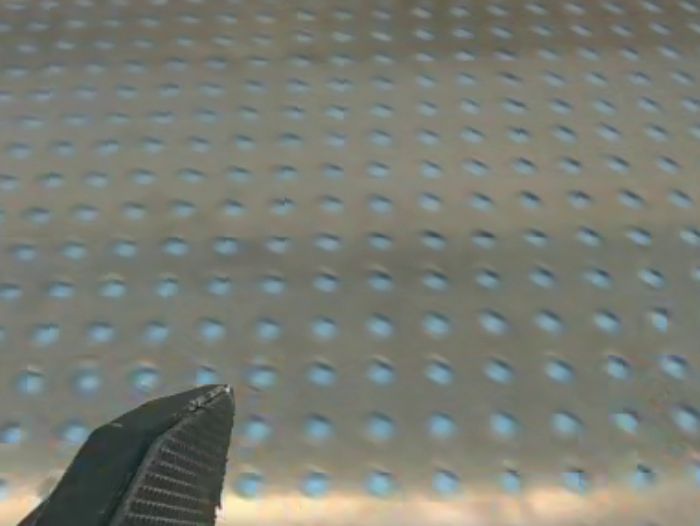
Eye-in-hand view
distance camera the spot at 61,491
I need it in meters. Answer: The camera is 0.070 m from the spot at 61,491.
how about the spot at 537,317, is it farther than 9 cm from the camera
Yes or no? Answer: Yes.
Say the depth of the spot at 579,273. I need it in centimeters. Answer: 23.0 cm or so.
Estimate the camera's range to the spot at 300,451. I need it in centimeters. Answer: The depth is 19.5 cm.
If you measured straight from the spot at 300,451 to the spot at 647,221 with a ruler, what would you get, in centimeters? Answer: It's about 14.1 cm.
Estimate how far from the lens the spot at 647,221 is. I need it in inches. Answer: Around 9.6 in.
